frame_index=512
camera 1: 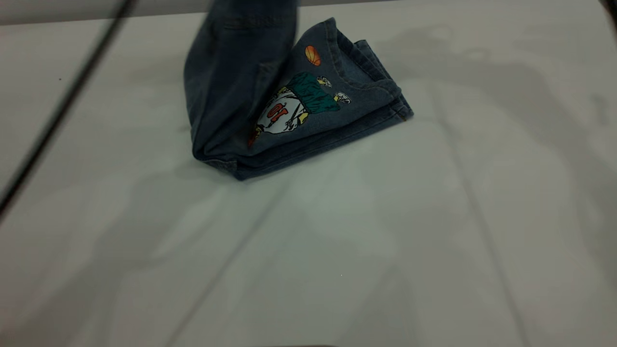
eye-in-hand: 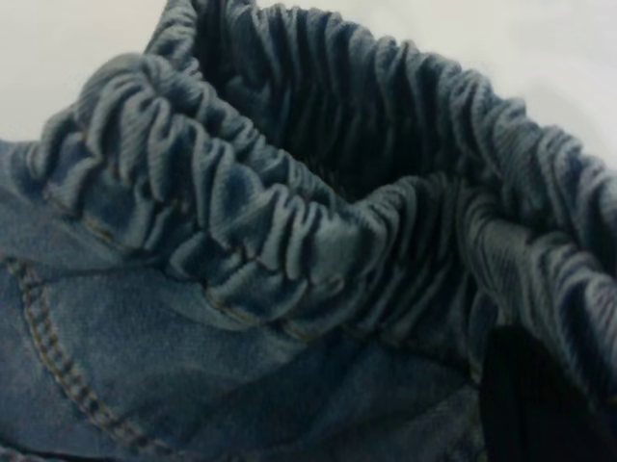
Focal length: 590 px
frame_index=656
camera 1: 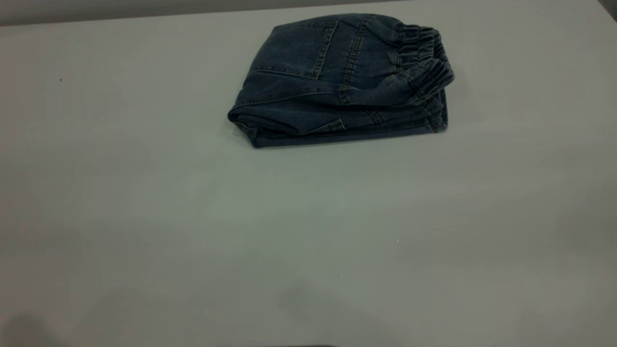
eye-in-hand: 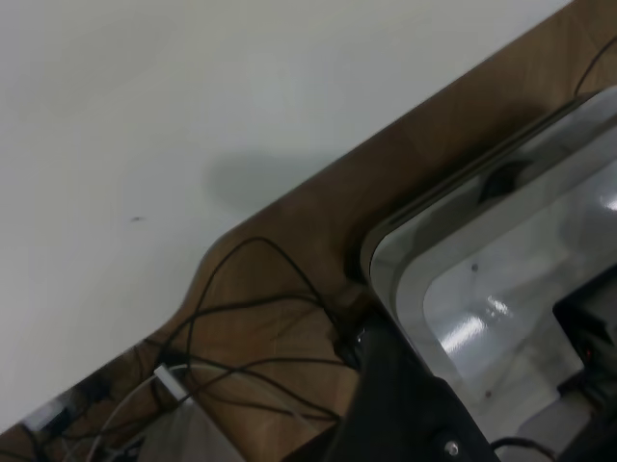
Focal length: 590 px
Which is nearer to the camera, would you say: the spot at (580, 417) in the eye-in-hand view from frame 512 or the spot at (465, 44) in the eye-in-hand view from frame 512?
spot at (580, 417) in the eye-in-hand view from frame 512
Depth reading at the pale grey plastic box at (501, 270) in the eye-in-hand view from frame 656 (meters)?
0.933
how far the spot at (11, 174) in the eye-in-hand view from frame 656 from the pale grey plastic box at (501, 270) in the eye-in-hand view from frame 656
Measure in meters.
0.770
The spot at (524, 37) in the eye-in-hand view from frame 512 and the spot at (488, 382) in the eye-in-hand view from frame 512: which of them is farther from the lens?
spot at (524, 37) in the eye-in-hand view from frame 512
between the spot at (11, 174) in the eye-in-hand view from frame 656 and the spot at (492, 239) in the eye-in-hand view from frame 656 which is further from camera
spot at (492, 239) in the eye-in-hand view from frame 656
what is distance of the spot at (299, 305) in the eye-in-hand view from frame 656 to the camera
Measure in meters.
1.355
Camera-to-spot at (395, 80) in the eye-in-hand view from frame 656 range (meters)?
0.335
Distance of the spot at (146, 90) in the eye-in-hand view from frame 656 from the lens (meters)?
0.322
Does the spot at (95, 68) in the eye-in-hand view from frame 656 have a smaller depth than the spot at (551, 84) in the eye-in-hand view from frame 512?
Yes.
